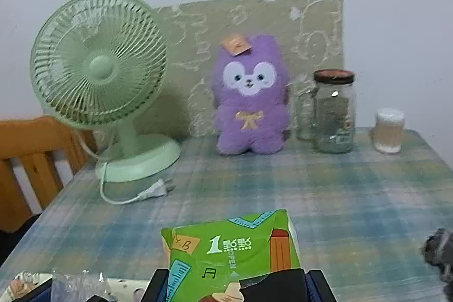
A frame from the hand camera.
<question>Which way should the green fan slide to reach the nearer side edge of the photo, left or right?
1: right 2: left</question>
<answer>2</answer>
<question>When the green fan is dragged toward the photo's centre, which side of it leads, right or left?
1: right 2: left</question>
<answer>1</answer>
